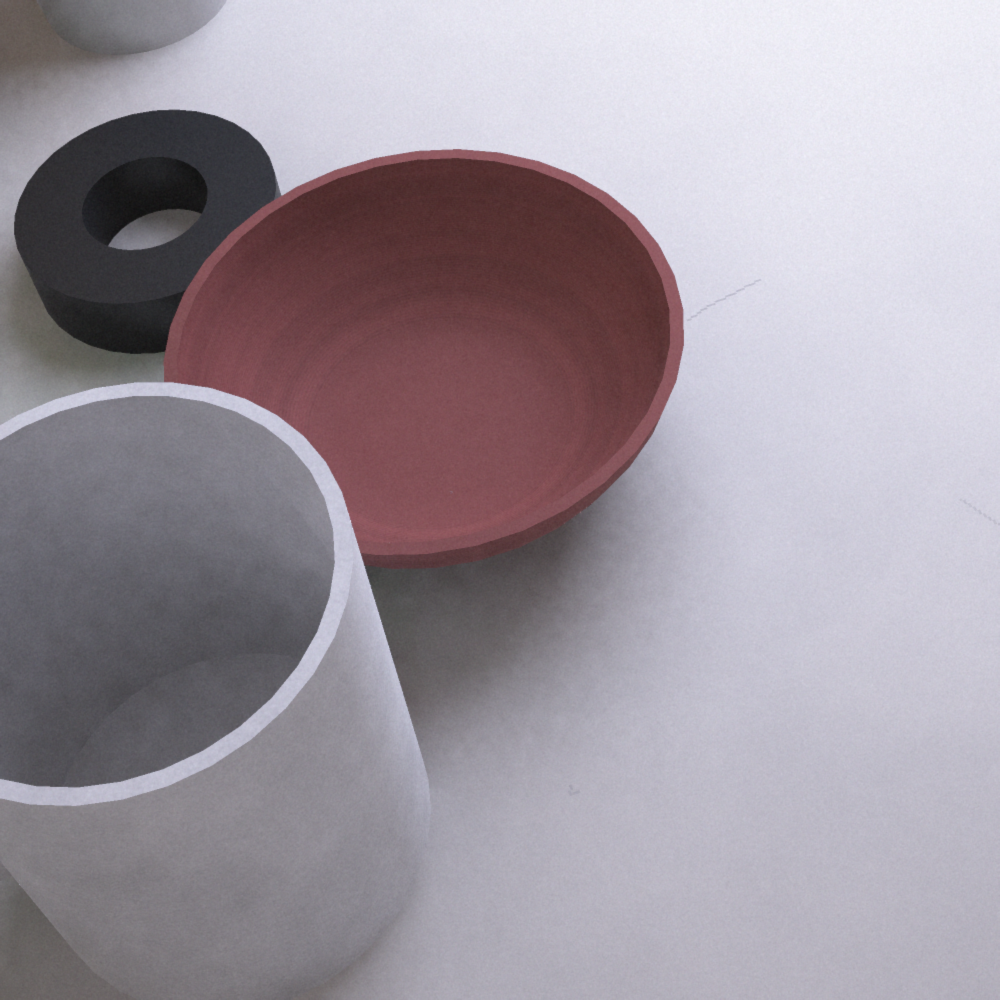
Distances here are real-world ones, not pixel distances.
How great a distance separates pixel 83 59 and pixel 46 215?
83 mm

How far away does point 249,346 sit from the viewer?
1.363 ft

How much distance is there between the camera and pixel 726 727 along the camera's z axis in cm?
36.5

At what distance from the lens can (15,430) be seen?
30.7 centimetres

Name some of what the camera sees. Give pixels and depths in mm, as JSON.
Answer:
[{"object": "bowl", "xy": [444, 343], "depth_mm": 427}]

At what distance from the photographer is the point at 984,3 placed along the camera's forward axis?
0.48 m

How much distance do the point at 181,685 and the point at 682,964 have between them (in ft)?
0.40

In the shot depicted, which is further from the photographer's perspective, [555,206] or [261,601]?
[555,206]

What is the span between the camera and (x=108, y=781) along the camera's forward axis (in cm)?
36.8

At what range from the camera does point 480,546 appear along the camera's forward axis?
357mm

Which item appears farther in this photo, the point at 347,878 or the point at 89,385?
the point at 89,385

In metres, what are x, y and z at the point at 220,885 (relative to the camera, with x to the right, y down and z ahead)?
(-0.047, 0.064, 0.295)

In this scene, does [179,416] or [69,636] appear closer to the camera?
[179,416]

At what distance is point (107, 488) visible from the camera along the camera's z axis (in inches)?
12.93

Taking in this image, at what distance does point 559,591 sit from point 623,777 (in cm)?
4.7

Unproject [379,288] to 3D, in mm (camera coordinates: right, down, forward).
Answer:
(-29, -51, 431)

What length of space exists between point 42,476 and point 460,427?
0.12 meters

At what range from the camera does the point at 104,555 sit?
34.3 cm
